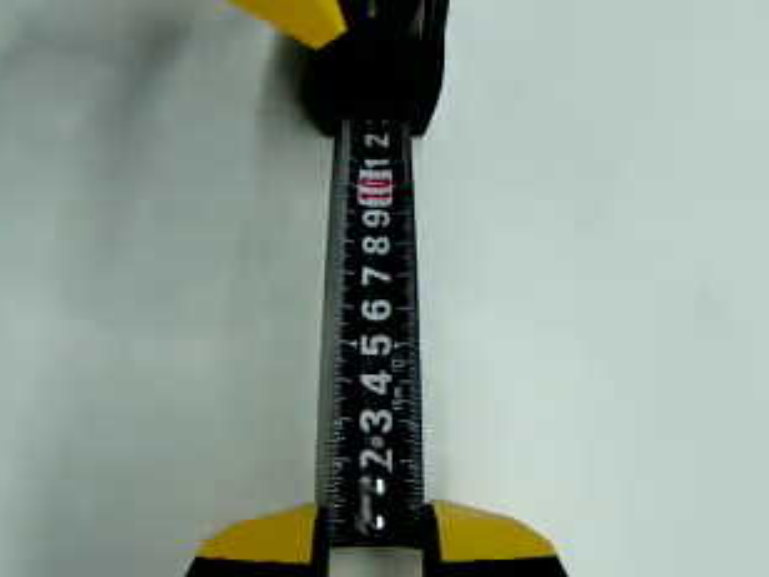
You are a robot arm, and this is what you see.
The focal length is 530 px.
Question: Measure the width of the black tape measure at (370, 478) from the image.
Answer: 2.3 cm

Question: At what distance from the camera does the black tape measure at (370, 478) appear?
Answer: 11.6 cm

